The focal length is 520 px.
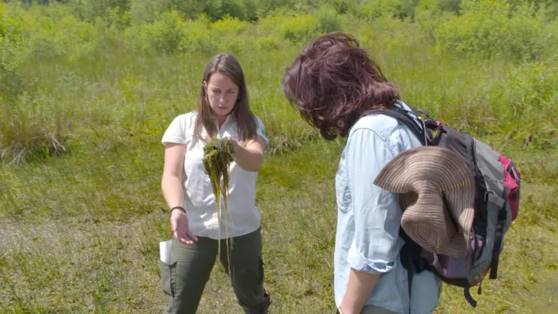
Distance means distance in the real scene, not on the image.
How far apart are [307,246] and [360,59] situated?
118 inches

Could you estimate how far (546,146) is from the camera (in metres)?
6.89

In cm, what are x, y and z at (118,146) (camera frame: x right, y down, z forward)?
(-228, -15, 738)

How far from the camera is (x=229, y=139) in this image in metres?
2.46

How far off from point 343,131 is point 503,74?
8.12 m

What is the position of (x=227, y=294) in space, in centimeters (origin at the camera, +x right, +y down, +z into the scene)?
(-40, 106, 402)

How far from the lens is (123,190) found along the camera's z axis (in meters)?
6.10

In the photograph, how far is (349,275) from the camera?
6.08ft

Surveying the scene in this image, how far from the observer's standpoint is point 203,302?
3.91 m

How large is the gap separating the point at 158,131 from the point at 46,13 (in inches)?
915

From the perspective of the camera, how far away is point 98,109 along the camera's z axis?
26.7 feet

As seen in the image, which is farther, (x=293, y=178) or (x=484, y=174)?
(x=293, y=178)

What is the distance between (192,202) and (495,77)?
7556 mm

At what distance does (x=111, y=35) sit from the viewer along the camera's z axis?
16828mm

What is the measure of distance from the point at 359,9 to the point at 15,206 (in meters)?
24.9

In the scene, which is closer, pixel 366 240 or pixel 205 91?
pixel 366 240

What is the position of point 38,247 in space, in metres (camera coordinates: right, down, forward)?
(-2.17, 0.82, 4.69)

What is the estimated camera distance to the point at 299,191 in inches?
238

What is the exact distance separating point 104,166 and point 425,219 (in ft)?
18.9

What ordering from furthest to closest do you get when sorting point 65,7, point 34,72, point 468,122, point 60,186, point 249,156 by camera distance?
point 65,7
point 34,72
point 468,122
point 60,186
point 249,156

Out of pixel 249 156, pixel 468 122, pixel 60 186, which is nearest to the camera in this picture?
pixel 249 156

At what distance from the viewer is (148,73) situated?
11391 mm
